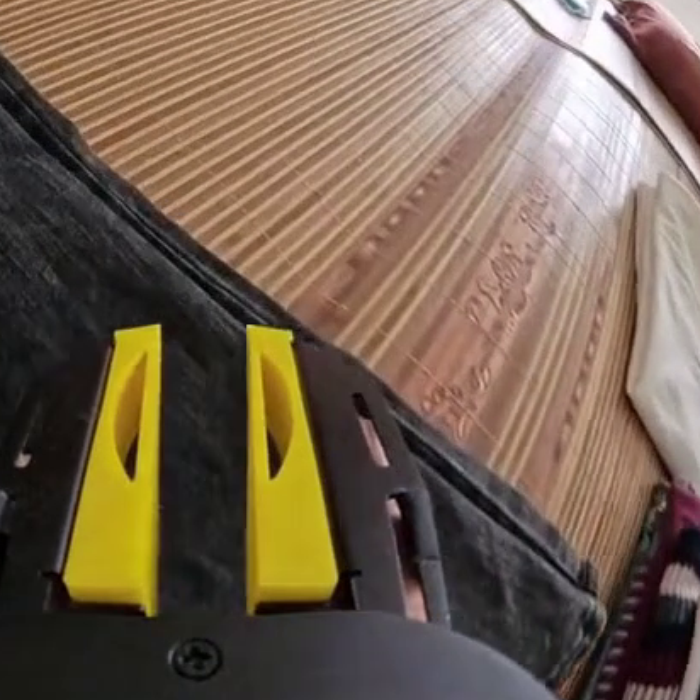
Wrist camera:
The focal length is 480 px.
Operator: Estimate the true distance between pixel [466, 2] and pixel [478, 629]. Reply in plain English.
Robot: Looks like 708 millimetres.
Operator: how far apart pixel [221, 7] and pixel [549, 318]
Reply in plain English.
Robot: Approximately 365 millimetres.
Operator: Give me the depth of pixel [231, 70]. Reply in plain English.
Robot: The depth is 304 millimetres.
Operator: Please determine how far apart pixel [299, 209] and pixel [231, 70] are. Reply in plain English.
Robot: Close to 126 millimetres.
